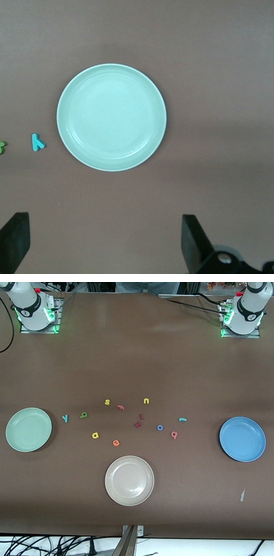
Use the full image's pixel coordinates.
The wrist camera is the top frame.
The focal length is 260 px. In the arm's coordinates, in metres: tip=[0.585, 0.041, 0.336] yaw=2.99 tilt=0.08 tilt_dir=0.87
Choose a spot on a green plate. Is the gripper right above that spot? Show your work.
Green plate: pixel (110, 116)
Where the gripper would land: (124, 125)
Error right in the picture ≈ -0.026 m
Error up in the picture ≈ 0.017 m
Picture right, in the arm's axes = (cos(yaw), sin(yaw)) = (cos(2.99), sin(2.99)) = (-0.989, 0.151)
Picture up, in the arm's axes = (-sin(yaw), cos(yaw)) = (-0.151, -0.989)
Move = error right · picture right + error up · picture up = -0.026 · (-0.989, 0.151) + 0.017 · (-0.151, -0.989) = (0.023, -0.021) m
Goal = tip + move = (0.585, 0.041) + (0.023, -0.021) = (0.608, 0.020) m
Distance to move = √(0.023² + (-0.021)²) = 0.031 m
Lined up (within 0.02 m)? 0.031 ≥ 0.02, so no
